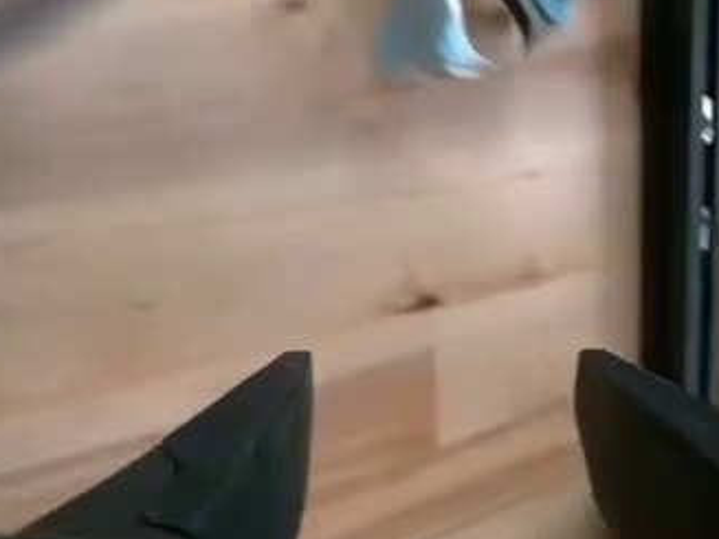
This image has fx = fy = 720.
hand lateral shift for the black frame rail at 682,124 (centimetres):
8.6 right
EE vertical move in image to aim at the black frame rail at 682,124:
up
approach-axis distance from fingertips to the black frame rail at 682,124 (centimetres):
14.2
